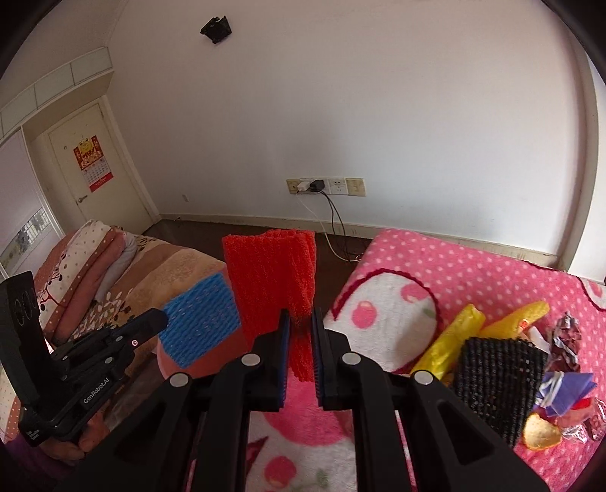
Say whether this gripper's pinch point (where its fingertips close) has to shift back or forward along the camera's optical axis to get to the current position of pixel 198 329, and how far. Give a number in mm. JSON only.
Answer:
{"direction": "forward", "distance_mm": 58}

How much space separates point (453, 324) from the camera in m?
0.172

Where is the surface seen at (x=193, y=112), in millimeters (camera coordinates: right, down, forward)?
(-694, -930, 1171)

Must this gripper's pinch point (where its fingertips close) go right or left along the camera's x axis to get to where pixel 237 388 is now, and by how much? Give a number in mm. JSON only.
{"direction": "left", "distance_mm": 20}

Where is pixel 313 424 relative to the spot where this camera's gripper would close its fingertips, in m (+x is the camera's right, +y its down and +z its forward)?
(0.010, 0.113, 0.039)

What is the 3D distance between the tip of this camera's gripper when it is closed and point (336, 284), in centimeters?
87.1

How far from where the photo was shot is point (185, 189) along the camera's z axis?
6.123 ft

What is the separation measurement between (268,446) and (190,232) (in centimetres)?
212.1

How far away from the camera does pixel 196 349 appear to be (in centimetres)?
18.6

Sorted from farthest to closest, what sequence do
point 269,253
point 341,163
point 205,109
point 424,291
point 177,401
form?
point 205,109 > point 341,163 > point 424,291 > point 269,253 > point 177,401

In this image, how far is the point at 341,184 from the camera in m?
1.010

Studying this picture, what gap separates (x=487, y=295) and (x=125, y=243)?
740mm

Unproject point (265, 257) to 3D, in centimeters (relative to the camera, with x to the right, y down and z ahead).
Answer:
(-1.8, 0.1, 11.7)

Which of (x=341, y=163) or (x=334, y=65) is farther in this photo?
(x=341, y=163)

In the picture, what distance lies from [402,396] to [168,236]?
2.536 m

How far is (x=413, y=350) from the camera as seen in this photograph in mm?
197

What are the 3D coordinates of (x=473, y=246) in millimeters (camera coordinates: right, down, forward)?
(736, -42, 802)

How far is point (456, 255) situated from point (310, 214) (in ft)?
3.397

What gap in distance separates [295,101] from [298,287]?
0.996 m

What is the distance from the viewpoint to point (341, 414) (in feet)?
0.560

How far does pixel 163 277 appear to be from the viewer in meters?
0.398

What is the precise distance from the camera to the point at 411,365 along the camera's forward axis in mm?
186

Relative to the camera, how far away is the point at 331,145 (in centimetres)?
90.4

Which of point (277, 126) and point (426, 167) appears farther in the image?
point (277, 126)

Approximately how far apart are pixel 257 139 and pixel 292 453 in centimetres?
124.0

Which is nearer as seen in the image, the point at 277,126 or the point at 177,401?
the point at 177,401

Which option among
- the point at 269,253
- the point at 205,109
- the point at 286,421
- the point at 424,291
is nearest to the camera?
the point at 269,253
